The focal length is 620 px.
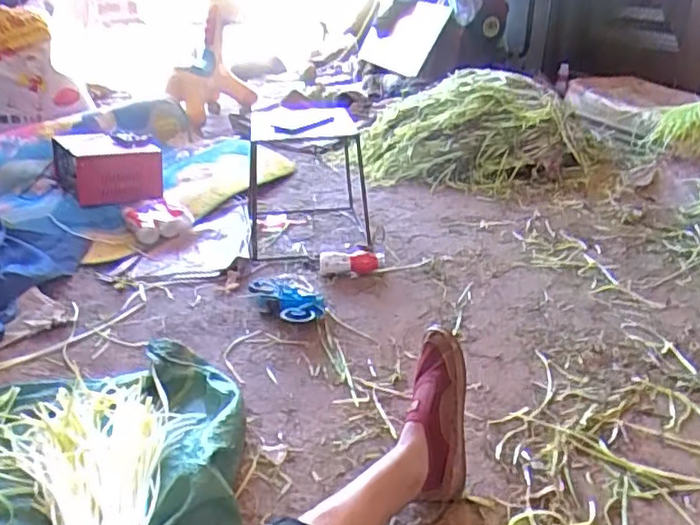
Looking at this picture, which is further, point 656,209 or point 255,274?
point 656,209

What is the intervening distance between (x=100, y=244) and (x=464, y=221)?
102.1cm

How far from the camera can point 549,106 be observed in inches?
99.02

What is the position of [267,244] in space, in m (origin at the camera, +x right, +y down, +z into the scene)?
(-0.220, -0.049, 1.657)

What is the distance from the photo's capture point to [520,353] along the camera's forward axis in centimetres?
120.5

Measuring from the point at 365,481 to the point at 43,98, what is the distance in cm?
227.2

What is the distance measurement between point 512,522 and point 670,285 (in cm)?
92.3

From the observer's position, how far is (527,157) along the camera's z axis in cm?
230.2

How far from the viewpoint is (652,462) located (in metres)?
0.94

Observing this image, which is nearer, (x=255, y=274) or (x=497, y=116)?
(x=255, y=274)

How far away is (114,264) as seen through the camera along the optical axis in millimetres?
1513

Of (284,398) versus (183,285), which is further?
(183,285)

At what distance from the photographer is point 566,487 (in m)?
0.88

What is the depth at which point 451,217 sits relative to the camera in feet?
6.14

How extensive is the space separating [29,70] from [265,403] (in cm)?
200.4

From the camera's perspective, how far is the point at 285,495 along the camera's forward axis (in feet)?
2.88

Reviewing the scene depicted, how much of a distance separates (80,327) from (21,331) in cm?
10.8

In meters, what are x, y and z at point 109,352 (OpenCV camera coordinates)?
(-0.464, 0.173, 1.204)

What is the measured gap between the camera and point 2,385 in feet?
3.56

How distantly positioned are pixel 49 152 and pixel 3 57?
0.78 meters

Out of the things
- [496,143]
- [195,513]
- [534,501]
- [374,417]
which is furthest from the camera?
[496,143]

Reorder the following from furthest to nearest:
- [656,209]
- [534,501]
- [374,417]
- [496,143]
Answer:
[496,143] > [656,209] > [374,417] > [534,501]

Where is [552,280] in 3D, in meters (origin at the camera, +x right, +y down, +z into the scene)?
(0.491, 0.045, 1.510)
